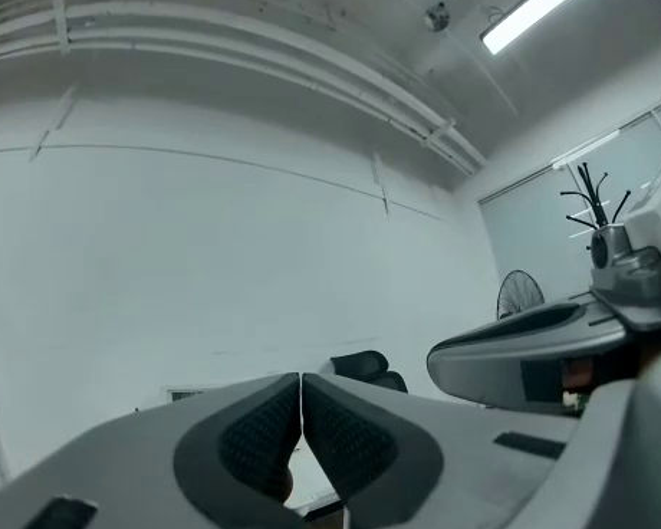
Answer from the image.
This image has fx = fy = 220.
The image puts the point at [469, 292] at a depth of 2.25m.
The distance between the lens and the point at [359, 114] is 2.16m.
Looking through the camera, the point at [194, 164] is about 1.02m away.
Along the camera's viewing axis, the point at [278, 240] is 1.17m out.
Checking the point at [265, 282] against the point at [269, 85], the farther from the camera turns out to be the point at [269, 85].
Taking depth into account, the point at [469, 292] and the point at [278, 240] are 2.17m apart.
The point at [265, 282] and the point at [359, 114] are 2.18m apart.
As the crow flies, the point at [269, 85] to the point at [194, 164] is 1.20m.
